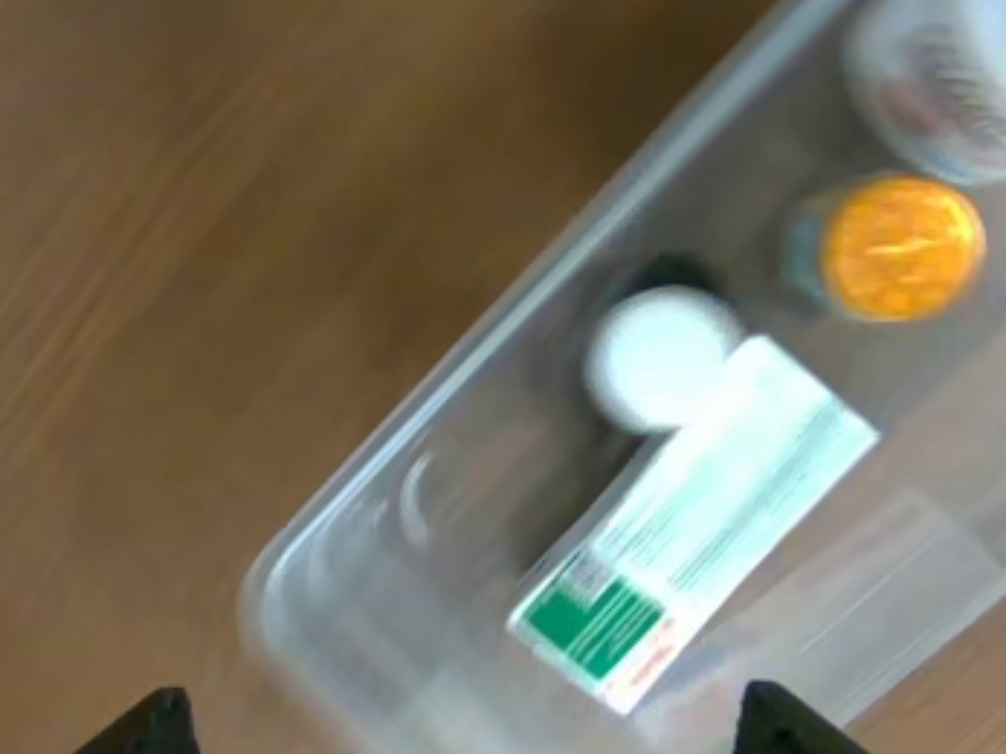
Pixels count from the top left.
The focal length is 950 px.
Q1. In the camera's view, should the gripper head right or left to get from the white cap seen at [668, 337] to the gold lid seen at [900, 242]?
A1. right

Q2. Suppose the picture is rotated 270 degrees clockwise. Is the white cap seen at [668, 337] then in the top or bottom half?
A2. top

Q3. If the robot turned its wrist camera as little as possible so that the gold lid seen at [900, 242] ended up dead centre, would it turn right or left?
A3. right

